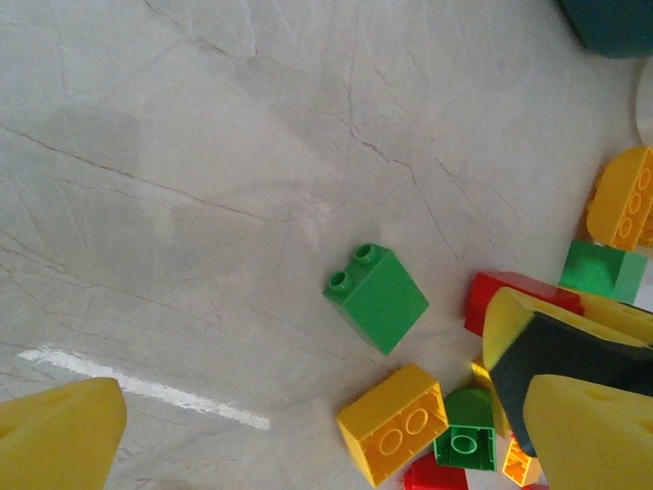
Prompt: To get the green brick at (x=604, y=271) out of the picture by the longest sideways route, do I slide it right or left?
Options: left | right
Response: left

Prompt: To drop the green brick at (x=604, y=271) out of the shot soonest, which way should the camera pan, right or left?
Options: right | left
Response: left

